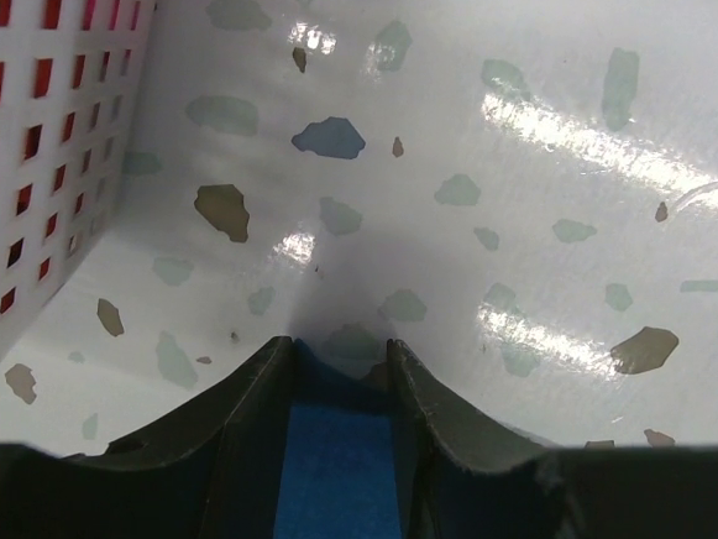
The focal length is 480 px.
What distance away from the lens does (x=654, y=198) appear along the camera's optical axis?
125 millimetres

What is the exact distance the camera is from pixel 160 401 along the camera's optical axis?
0.172 m

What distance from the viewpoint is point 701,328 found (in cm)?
13.5

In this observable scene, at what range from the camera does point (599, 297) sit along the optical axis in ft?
0.448

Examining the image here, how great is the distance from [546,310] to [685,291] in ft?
0.124

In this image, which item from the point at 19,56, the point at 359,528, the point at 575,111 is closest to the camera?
the point at 19,56

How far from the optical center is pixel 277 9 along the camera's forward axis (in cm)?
12.3

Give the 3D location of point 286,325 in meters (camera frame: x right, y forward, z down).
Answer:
(-0.023, 0.154, 0.018)

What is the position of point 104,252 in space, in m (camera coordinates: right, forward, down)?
(-0.082, 0.155, -0.005)

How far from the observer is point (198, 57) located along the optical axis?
0.426 ft

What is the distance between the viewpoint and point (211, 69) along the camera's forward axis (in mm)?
130

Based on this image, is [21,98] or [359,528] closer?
[21,98]

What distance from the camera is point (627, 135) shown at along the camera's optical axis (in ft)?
0.398

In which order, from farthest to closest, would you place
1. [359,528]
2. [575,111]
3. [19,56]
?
[359,528] > [575,111] > [19,56]

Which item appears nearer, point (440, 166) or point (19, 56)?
point (19, 56)

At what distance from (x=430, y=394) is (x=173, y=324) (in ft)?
0.326

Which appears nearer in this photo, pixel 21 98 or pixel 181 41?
pixel 21 98

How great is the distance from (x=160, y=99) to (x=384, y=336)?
95 millimetres

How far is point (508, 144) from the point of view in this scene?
0.126 meters

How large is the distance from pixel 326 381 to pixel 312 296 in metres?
0.031

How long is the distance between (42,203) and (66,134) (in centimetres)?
1.4

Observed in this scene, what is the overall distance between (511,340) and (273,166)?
0.286 feet

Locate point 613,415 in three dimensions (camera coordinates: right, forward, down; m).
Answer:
(0.080, 0.149, 0.046)
